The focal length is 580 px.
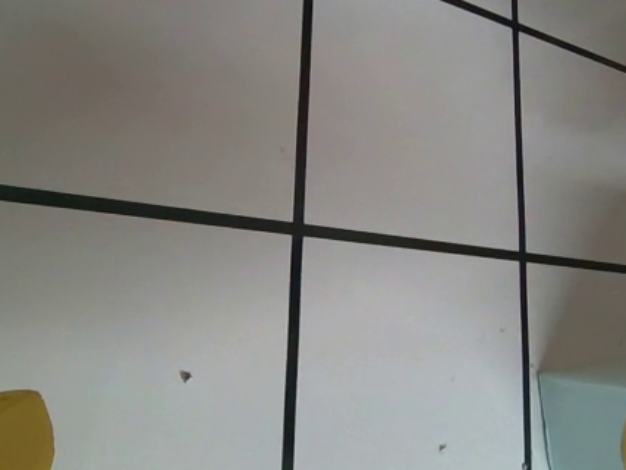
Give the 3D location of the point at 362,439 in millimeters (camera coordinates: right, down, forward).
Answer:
(16, 64, 185)

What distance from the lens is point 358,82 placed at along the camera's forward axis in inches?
7.87

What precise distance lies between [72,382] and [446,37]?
6.98 inches

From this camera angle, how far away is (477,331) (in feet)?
0.697

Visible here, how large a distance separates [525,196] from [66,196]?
17.1 cm

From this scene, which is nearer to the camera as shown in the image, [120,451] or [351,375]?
[120,451]

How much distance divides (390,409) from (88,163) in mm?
119

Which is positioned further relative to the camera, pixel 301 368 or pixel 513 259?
pixel 513 259

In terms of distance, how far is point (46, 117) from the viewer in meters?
0.151

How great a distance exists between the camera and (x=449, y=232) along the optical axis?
0.211m

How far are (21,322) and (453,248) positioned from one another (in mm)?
141

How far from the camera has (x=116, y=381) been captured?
0.152 metres

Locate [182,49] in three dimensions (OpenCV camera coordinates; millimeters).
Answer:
(-39, -55, 171)

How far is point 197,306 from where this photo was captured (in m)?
0.164

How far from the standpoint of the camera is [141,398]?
0.507ft

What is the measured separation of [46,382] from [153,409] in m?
0.028

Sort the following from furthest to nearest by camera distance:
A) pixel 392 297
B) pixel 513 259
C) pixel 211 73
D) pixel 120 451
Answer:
pixel 513 259 → pixel 392 297 → pixel 211 73 → pixel 120 451

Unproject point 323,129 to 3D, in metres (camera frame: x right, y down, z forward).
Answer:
(0.004, -0.035, 0.191)

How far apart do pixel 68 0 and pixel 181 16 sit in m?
0.031

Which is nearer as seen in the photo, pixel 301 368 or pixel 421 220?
pixel 301 368

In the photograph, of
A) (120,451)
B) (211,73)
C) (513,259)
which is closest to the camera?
(120,451)

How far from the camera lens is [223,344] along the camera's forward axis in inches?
6.56

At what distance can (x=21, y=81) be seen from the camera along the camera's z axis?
0.488ft
